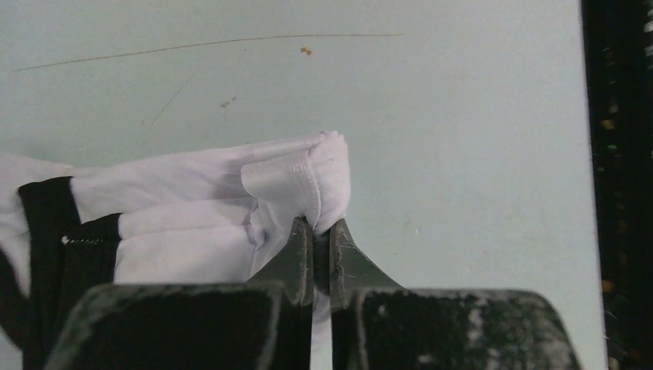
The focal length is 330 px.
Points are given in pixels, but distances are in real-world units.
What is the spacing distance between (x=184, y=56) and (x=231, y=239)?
0.091 meters

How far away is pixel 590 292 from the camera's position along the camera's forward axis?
0.172 m

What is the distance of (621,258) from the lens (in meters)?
0.175

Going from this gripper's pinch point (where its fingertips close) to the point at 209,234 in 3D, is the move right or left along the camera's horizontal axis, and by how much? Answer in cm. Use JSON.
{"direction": "left", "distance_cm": 5.2}

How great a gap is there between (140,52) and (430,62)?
0.142 meters

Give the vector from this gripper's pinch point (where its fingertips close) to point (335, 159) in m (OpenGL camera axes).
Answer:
(0.004, 0.030, 0.003)

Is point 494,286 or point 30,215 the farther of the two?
point 494,286

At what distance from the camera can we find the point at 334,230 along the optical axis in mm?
125

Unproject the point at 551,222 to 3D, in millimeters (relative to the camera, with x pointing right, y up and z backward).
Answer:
(116, -19, -171)

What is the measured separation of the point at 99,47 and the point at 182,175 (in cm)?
7.7

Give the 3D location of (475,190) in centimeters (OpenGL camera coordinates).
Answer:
(7.5, -0.2, -16.8)

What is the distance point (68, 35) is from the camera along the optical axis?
0.156 meters

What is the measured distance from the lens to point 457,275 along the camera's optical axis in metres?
0.168

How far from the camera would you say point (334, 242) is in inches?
4.36

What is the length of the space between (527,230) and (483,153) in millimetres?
46

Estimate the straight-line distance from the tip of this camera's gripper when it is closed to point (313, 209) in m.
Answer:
0.015

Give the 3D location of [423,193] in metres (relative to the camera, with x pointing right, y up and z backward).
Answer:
(0.047, -0.004, -0.167)

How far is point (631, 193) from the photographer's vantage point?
0.574 feet

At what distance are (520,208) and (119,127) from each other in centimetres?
20.4

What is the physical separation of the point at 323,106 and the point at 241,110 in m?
0.040

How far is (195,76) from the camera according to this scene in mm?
160

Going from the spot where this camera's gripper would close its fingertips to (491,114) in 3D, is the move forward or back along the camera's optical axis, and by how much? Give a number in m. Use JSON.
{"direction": "forward", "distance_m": 0.019}

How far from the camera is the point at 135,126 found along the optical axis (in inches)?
6.25

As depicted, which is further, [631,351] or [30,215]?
[631,351]
